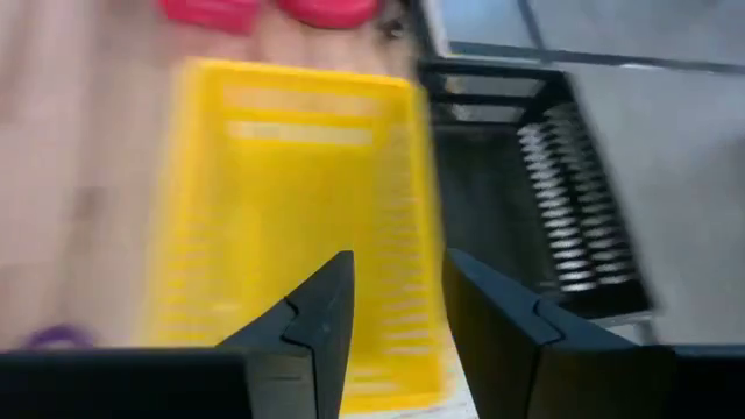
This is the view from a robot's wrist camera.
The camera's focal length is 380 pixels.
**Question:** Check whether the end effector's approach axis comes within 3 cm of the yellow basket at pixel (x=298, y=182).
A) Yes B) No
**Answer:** B

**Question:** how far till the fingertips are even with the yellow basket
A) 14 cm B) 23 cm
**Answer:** A

